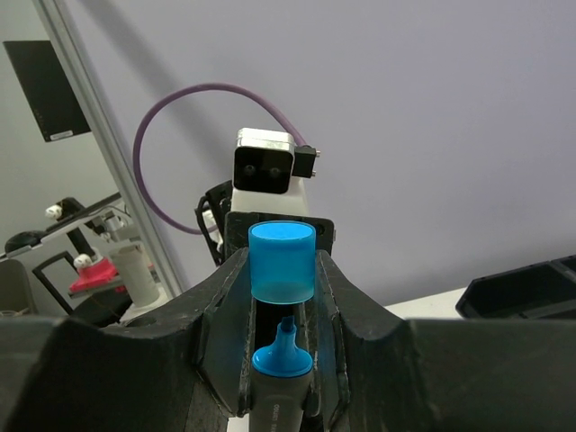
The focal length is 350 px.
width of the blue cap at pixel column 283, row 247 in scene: 0.9 in
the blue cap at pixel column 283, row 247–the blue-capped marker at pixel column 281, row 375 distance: 2.7 in
